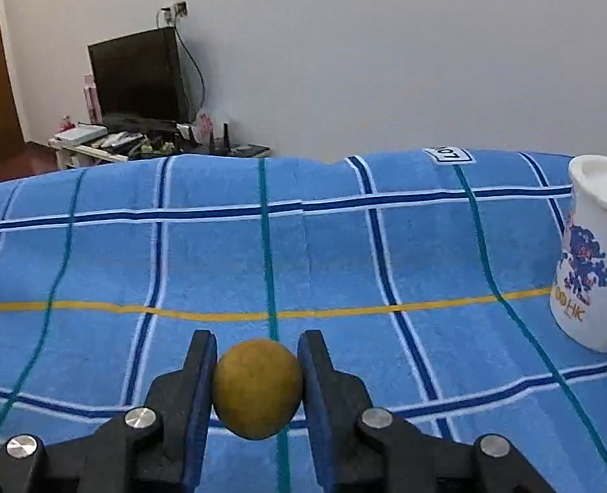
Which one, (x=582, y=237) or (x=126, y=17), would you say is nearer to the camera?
(x=582, y=237)

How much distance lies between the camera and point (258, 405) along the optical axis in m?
0.097

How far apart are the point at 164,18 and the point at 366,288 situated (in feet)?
5.918

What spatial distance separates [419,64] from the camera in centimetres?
108.1

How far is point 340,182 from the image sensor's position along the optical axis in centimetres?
28.3

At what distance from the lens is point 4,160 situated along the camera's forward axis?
3351mm

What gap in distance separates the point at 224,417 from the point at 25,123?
15.131 ft

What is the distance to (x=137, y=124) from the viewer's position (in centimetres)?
182.7

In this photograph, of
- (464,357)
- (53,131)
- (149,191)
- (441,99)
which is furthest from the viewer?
(53,131)

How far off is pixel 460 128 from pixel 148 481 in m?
1.226

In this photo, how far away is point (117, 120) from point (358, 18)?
1.451 metres

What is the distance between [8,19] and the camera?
2.746 m

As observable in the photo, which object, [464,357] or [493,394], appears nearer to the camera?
[493,394]

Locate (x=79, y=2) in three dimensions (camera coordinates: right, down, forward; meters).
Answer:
(-1.417, -1.614, 1.923)

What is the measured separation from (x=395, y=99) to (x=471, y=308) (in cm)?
108.7

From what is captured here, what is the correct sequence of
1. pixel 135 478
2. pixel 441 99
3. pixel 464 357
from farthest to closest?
pixel 441 99, pixel 464 357, pixel 135 478

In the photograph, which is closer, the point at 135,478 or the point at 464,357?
the point at 135,478

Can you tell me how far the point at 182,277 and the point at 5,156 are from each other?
4.531m

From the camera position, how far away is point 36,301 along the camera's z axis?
0.786 feet

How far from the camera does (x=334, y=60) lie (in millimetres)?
1242

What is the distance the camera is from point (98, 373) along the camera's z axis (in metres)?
0.196

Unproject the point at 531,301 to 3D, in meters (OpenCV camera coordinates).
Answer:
(0.160, 0.038, 0.242)

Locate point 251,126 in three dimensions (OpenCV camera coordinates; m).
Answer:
(-0.207, -0.499, 1.583)
